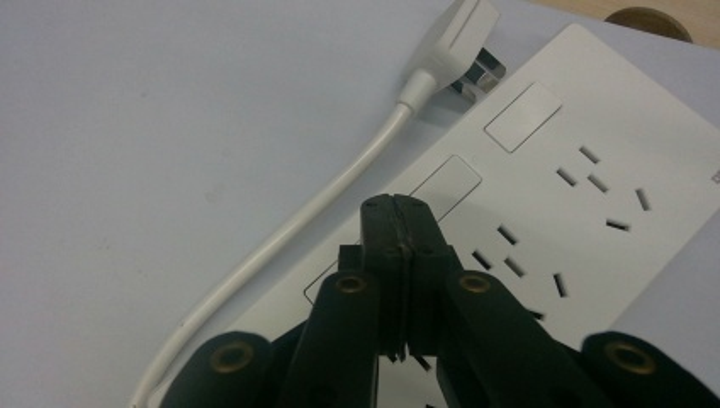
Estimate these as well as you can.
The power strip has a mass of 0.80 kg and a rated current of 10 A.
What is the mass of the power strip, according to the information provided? The mass of the power strip is 0.80 kg.
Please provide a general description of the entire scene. A white power strip with several sockets lies on a pale surface, with a white plug and its cable beside it. A dark, jointed gripper extends into view from the bottom of the photo, in front of the power strip. A small area of a tan surface is visible at the upper right.
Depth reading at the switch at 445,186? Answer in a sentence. The switch at 445,186 sits about 13.2 centimeters away.
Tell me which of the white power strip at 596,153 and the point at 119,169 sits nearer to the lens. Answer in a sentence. That's the white power strip at 596,153.
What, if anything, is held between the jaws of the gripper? The jaws appear to be closed together, with nothing visibly held between them.
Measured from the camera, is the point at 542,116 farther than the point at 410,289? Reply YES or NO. YES.
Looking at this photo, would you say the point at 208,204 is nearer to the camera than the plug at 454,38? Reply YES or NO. NO.
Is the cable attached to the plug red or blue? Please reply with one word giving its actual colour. White.
